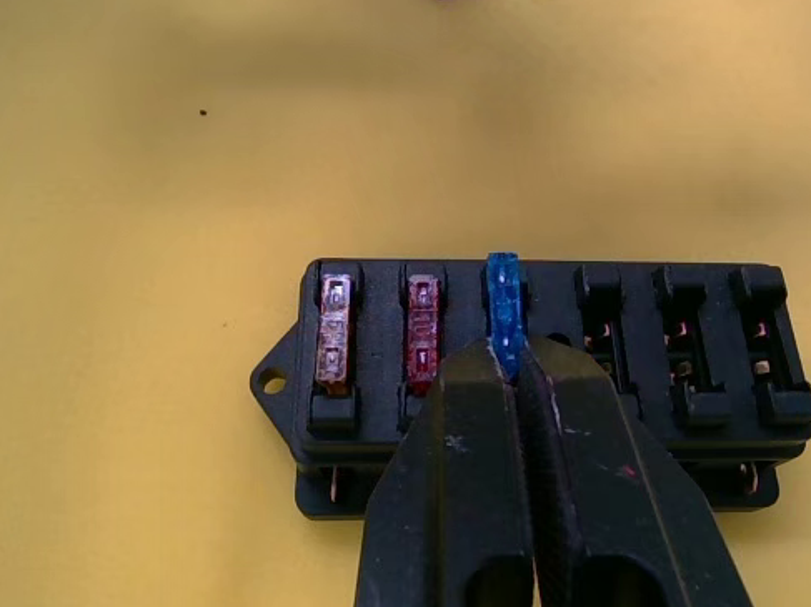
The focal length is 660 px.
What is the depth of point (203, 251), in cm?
14.9
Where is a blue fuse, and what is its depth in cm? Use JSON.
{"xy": [503, 263], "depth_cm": 10.8}
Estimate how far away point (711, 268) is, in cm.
12.4
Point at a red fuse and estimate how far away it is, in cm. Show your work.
Pixel: (422, 330)
Opposite edges: (421, 395), (424, 275)
Size in pixels = sqrt((424 - 421)^2 + (395 - 275)^2) = 120 px
Physical size ≈ 2.1 cm
Distance = focal length * physical size / size in pixels = 660 * 2.1 / 120 = 11.6 cm
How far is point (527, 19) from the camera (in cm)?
19.0
